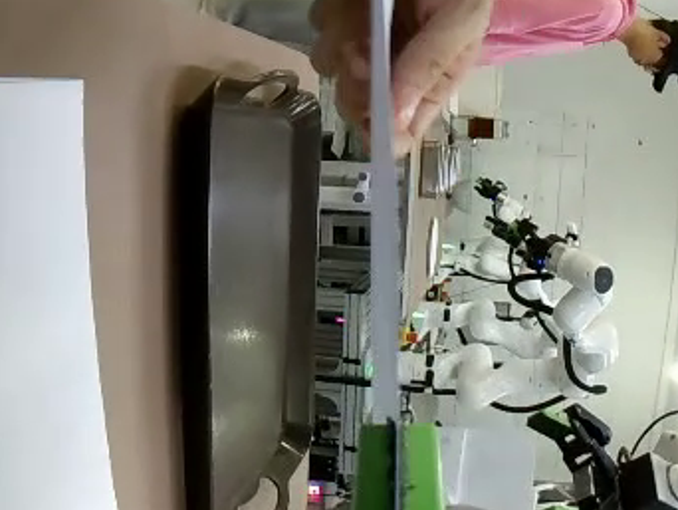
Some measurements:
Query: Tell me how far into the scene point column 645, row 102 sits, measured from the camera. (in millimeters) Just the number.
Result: 4651
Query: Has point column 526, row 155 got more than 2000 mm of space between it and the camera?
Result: Yes
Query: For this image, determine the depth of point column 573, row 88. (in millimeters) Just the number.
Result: 4795
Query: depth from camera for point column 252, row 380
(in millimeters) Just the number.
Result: 654
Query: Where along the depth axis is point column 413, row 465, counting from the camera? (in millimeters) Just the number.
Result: 120
